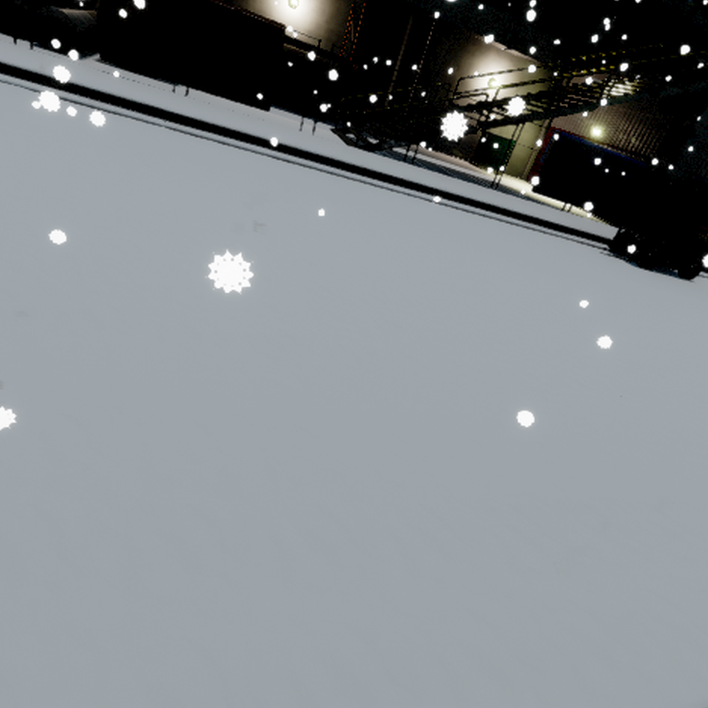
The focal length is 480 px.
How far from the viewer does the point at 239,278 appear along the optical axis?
211 centimetres

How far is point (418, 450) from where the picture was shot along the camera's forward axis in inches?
128

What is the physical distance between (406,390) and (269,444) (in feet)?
4.56

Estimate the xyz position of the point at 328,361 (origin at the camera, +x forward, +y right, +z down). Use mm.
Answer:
(3901, -202, 67)

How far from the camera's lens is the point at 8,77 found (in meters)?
8.80

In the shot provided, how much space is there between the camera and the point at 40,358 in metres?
2.94

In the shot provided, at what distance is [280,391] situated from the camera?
132 inches

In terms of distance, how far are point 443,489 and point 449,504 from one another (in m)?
0.13

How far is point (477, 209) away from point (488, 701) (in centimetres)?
1195

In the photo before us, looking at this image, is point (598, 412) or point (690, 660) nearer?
point (690, 660)

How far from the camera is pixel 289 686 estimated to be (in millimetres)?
1773

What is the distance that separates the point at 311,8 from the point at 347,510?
21.6 m

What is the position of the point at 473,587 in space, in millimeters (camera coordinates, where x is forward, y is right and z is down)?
(2416, 613, 1202)

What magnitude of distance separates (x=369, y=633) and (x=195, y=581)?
77cm

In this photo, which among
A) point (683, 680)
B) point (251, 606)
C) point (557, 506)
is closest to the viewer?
point (251, 606)

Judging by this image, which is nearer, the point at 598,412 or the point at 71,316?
the point at 71,316

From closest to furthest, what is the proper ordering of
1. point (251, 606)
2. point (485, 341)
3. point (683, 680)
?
1. point (251, 606)
2. point (683, 680)
3. point (485, 341)

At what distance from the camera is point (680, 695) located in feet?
7.21

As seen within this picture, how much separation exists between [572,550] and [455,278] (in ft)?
15.3

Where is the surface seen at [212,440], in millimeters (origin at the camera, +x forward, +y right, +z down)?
(2775, -809, 497)

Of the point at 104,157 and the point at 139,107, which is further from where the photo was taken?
the point at 139,107

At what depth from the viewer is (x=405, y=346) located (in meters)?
4.52

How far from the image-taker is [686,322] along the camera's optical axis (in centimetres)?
902
